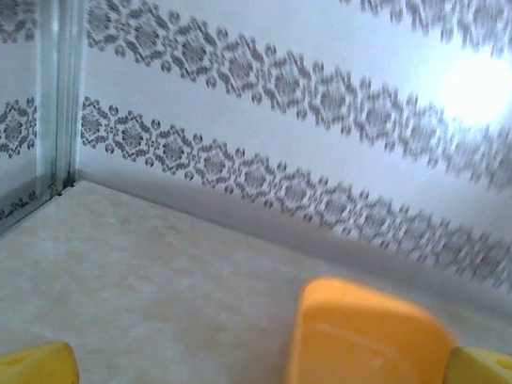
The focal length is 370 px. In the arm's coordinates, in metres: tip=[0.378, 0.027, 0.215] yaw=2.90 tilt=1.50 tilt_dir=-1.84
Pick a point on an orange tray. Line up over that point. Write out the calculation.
Orange tray: at (367, 368)
Going straight down, the gripper lands: below the picture
Gap right in the picture ≈ 0.175 m
Gap up in the picture ≈ 0.185 m
Picture right, in the arm's axes = (cos(yaw), sin(yaw)) = (cos(2.90), sin(2.90)) = (-0.971, 0.239)
Picture up, in the arm's axes = (-sin(yaw), cos(yaw)) = (-0.239, -0.971)
Move = gap right × picture right + gap up × picture up = 0.175 × (-0.971, 0.239) + 0.185 × (-0.239, -0.971) = (-0.214, -0.138) m
New position = tip + move = (0.378, 0.027) + (-0.214, -0.138) = (0.164, -0.111) m
Distance to move = √((-0.214)² + (-0.138)²) = 0.255 m
Lined up before moving (within 0.02 m)? 0.255 ≥ 0.02, so no
